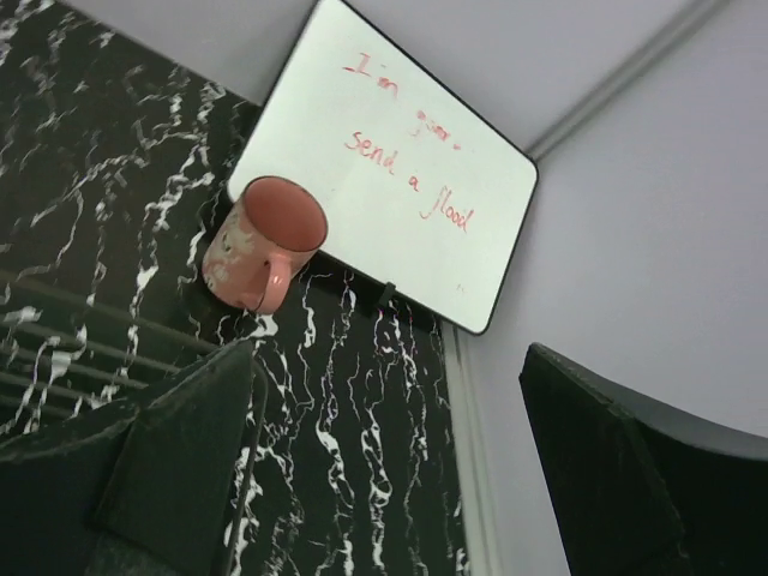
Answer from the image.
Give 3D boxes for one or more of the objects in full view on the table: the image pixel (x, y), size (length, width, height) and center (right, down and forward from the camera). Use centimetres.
pink mug: [275, 227]; [11.9, 8.3, 11.8]; [-13.0, -2.5, 45.9] cm

